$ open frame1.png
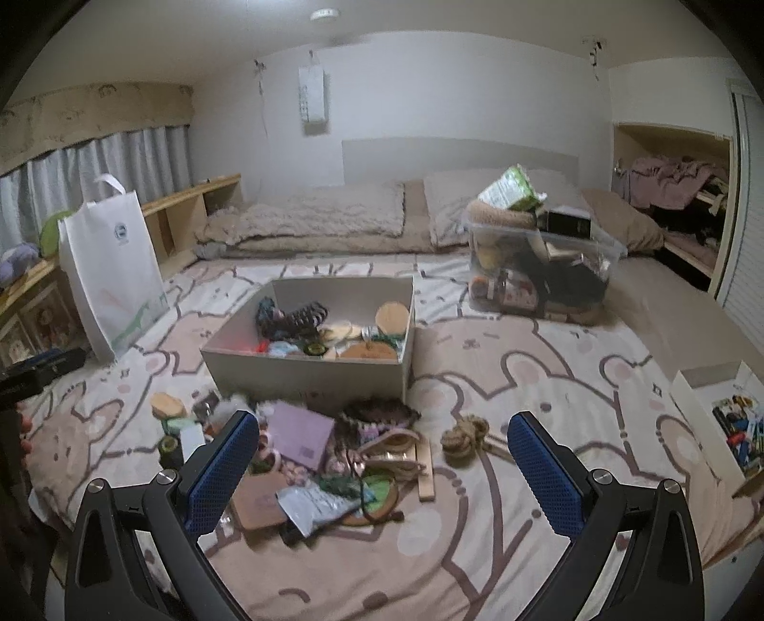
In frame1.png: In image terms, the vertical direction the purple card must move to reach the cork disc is up.
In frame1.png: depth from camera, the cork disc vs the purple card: farther
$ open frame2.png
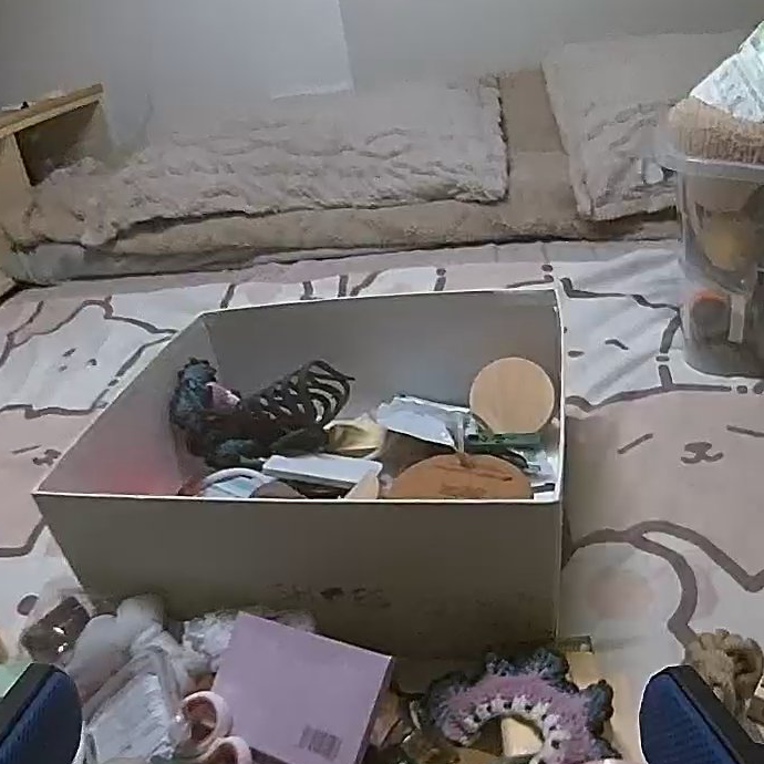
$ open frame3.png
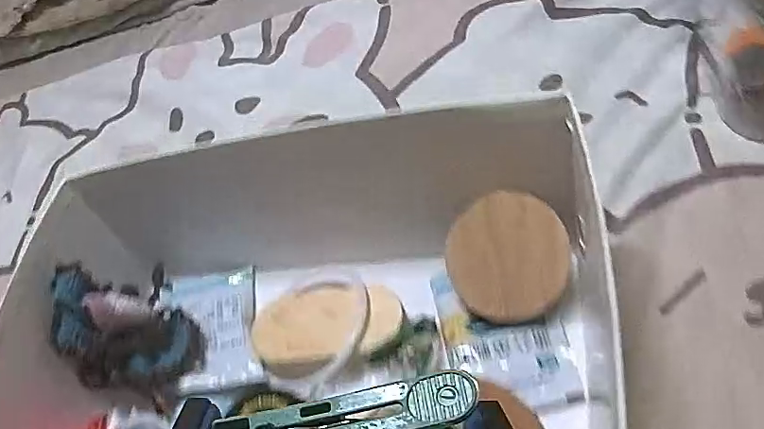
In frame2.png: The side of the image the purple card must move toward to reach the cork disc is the right.
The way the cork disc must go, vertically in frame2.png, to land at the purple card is down.
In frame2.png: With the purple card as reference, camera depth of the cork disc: farther.
